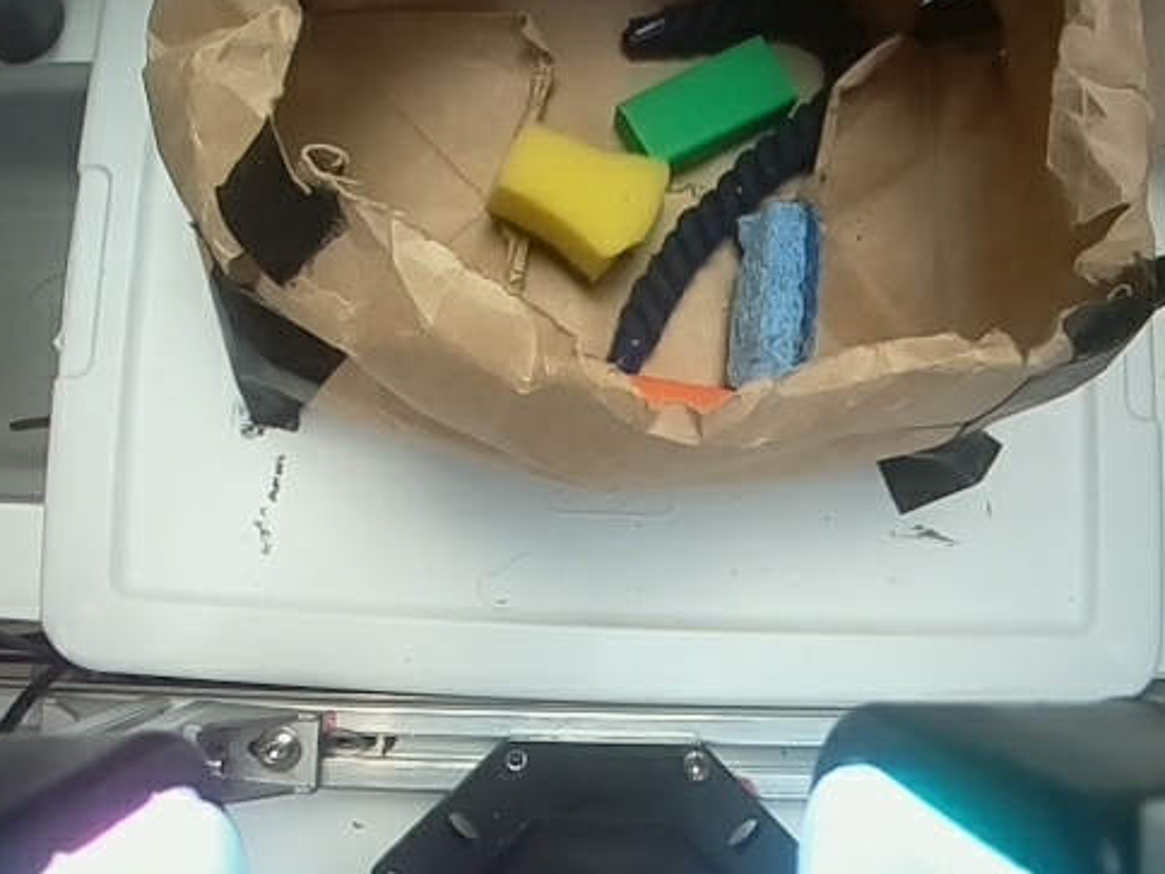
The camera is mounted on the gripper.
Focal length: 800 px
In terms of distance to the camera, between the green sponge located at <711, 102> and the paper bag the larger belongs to the green sponge.
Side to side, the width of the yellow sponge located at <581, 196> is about 0.04 m.
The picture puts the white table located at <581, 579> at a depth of 0.28 m.
